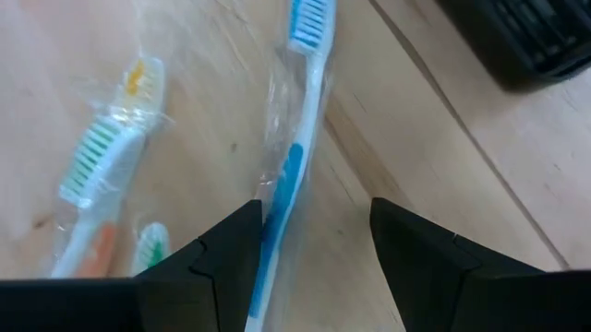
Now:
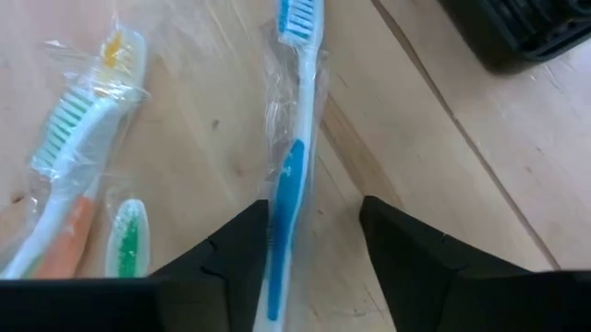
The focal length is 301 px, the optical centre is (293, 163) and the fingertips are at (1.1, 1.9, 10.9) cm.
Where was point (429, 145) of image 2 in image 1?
[447, 164]
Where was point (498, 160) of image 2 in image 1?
[515, 178]
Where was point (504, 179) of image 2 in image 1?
[522, 196]
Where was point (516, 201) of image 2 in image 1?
[534, 218]
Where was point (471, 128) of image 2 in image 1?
[487, 146]
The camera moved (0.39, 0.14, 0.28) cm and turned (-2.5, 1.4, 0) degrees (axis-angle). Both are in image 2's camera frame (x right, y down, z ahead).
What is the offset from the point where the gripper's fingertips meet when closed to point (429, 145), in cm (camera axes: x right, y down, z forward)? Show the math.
Same point in image 1: (447, 164)
Lens distortion: small
Corrected for the turn = (447, 164) rotated by (2.5, -1.4, 0) degrees = (438, 151)
Parallax in x = 438 - 429 = 9 px, too small to triangulate
Depth by eye ≈ 9.9 cm
Right of the camera = (x - centre x) * depth / focal length = (429 - 293) * 9.9 / 301 = 4.5 cm
Down from the camera = (y - centre y) * depth / focal length = (145 - 163) * 9.9 / 301 = -0.6 cm
From the fingertips = (right, down, depth) - fingertips = (4.5, -0.6, 9.9) - (1.1, 1.9, 10.9) = (3.4, -2.5, -1.0) cm
Between the fingers? no
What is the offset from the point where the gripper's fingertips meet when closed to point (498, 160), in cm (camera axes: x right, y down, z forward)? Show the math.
Same point in image 1: (515, 178)
Lens distortion: small
Corrected for the turn = (515, 178) rotated by (2.5, -1.4, 0) degrees = (504, 165)
Parallax in x = 504 - 498 = 6 px, too small to triangulate
Depth by eye ≈ 9.7 cm
Right of the camera = (x - centre x) * depth / focal length = (498 - 293) * 9.7 / 301 = 6.6 cm
Down from the camera = (y - centre y) * depth / focal length = (160 - 163) * 9.7 / 301 = -0.1 cm
From the fingertips = (right, down, depth) - fingertips = (6.6, -0.1, 9.7) - (1.1, 1.9, 10.9) = (5.5, -2.0, -1.2) cm
Between the fingers? no
